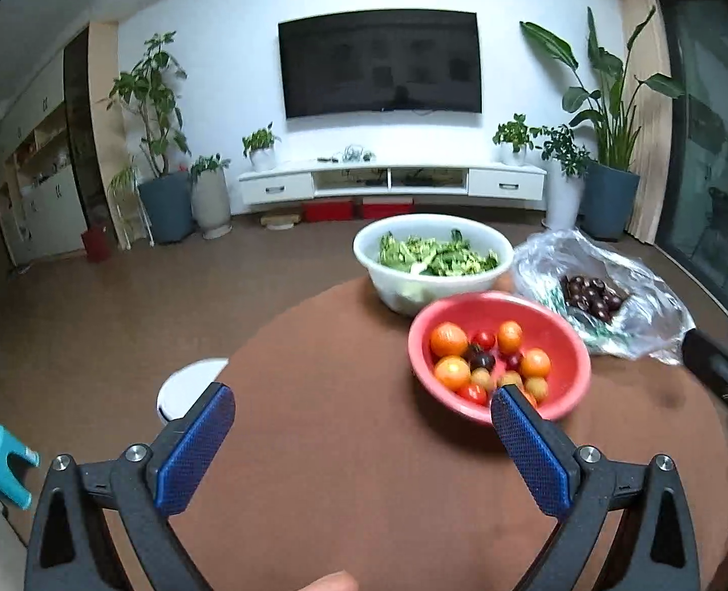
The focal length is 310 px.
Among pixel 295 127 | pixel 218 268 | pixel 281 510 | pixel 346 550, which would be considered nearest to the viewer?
pixel 346 550

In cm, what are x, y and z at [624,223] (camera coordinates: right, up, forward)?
(186.0, 52.1, 160.9)

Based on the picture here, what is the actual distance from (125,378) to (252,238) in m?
1.288

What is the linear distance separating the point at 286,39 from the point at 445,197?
1617 mm

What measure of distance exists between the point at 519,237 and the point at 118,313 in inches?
95.73

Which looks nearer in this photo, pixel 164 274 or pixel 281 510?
pixel 281 510

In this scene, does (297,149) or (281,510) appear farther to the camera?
(297,149)

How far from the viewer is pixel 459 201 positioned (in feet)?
6.954

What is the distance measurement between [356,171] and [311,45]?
38.98 inches

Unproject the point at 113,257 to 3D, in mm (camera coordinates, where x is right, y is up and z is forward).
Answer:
(-2192, 343, 2077)

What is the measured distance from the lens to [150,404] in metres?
0.862

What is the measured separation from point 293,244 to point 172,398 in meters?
1.445

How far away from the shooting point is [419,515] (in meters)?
0.205

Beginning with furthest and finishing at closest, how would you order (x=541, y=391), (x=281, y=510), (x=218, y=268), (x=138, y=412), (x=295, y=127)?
(x=295, y=127) → (x=218, y=268) → (x=138, y=412) → (x=541, y=391) → (x=281, y=510)

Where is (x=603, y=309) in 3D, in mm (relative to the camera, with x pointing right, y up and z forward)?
(337, -18, 344)

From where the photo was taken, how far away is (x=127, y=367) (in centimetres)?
101.0

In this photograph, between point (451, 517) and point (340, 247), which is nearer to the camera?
point (451, 517)

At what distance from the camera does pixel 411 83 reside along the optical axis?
1.700 metres

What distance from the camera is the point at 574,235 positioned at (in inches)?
14.56

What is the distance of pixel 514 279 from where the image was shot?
0.393 m

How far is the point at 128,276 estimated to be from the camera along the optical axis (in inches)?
67.53

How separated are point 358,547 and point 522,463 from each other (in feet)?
0.603

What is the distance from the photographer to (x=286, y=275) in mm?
1548
